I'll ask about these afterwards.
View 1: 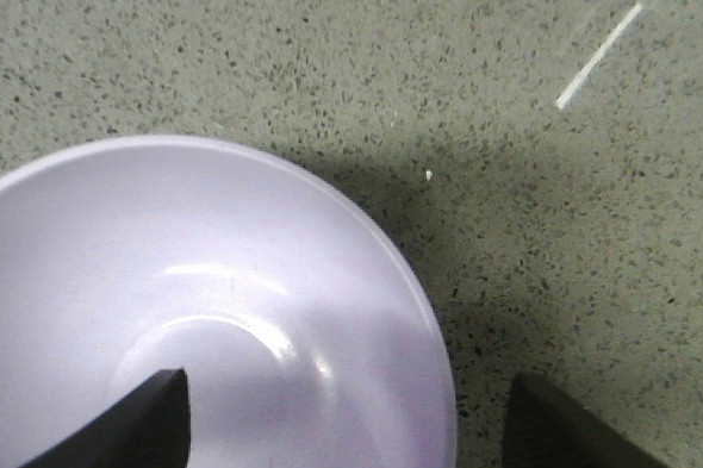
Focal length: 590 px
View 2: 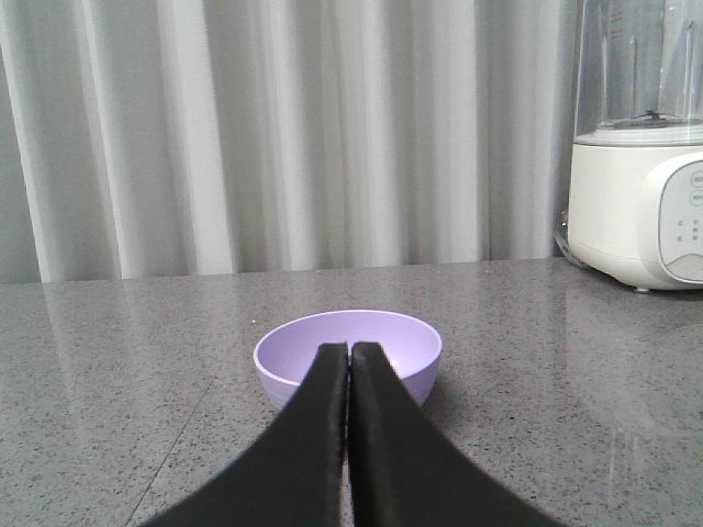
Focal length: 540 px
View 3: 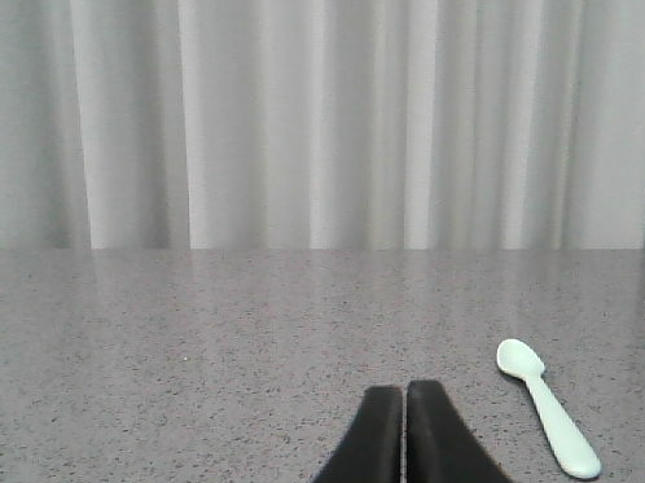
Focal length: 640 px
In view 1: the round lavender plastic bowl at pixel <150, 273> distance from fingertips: 9 cm
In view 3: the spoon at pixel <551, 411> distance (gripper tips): 30 cm
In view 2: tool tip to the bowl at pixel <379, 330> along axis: 29 cm
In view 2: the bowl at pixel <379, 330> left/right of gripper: right
